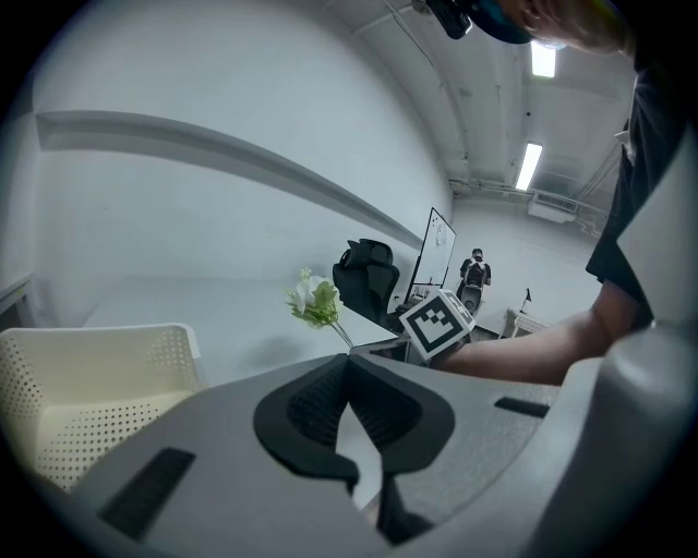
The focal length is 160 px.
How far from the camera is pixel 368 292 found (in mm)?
1269

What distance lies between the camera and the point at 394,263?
2309 millimetres

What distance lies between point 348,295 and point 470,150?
10.767ft

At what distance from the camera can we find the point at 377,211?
62.62 inches

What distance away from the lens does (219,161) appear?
64.3 centimetres

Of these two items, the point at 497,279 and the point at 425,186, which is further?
the point at 497,279

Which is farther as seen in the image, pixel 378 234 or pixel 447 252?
pixel 447 252

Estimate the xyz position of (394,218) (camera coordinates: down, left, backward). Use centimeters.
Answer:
(-66.1, -50.9, -177.2)

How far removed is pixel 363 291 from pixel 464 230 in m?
3.754

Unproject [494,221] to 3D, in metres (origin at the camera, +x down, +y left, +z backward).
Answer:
(-1.267, -3.343, -2.960)

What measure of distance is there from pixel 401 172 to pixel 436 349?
2.027 meters

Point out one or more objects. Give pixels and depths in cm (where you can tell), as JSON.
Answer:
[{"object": "whiteboard", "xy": [435, 245], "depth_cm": 194.9}, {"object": "basket", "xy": [98, 360]}, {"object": "person", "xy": [476, 273]}, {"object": "flowers", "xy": [315, 302], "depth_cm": 30.1}]

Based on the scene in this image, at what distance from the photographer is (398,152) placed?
151.5cm

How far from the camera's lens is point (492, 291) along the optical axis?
119.43 inches

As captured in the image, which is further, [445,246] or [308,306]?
[445,246]

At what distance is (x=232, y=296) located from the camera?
1.942 feet

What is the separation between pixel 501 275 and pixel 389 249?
352.6cm

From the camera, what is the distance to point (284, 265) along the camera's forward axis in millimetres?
1143
